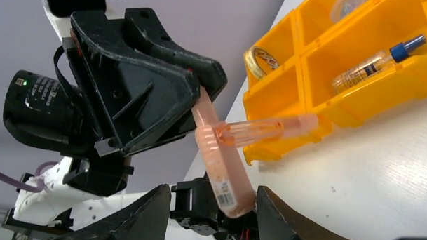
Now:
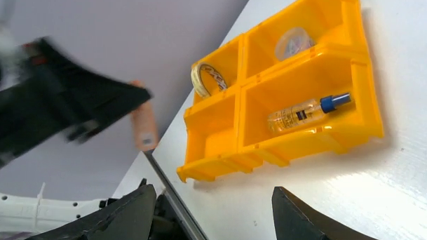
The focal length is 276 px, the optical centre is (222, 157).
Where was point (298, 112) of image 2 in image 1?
[366, 68]
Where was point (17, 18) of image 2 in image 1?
hidden
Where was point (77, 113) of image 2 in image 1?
moved
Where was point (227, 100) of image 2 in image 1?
[287, 73]
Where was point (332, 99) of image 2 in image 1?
[404, 45]
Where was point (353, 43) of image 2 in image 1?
out of view
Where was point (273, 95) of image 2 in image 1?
[335, 58]
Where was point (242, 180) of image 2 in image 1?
[312, 151]
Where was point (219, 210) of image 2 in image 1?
[290, 185]
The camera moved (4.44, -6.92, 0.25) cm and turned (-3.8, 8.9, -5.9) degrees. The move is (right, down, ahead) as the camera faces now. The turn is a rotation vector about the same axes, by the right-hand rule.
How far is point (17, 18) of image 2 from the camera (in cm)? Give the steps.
In image 1: hidden, so can't triangulate
Estimated depth ≈ 51.1 cm
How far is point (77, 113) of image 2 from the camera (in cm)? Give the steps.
In image 1: it moved, so can't triangulate
Estimated depth ≈ 26.1 cm
